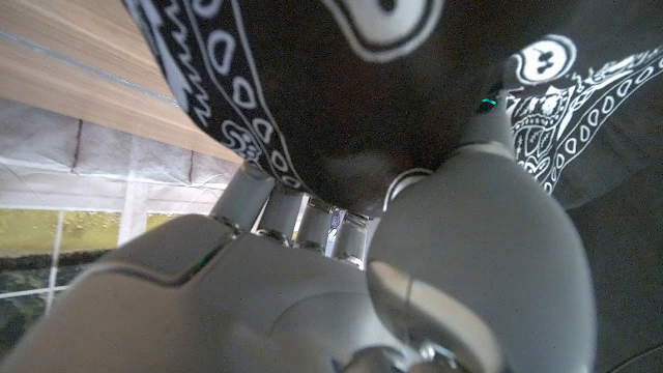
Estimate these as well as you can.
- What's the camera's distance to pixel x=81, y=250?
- 41.7 centimetres.
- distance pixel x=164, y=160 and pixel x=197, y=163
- 6.6 centimetres.
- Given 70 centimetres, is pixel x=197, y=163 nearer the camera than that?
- Yes.
